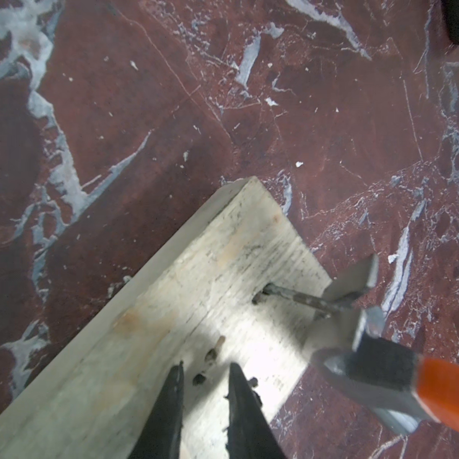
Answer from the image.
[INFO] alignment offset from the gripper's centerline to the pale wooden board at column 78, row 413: 0.044 metres left; 0.006 metres down.
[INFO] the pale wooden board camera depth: 0.089 metres.
